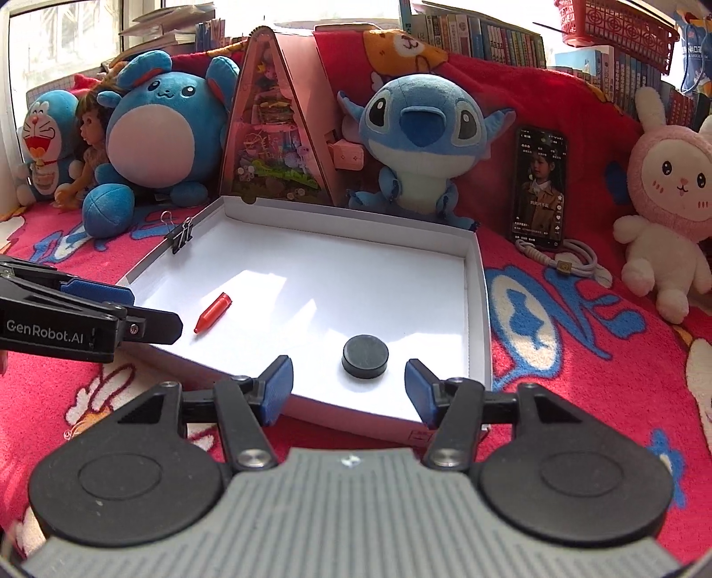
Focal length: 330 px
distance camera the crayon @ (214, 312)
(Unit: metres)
0.254 m
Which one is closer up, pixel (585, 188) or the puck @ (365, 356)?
the puck @ (365, 356)
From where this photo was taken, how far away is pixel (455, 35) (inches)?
14.9 in
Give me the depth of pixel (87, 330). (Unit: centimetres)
10.6 cm
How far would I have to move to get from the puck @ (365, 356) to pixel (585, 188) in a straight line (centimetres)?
39.6 cm
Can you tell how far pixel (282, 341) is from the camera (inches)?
9.8 in
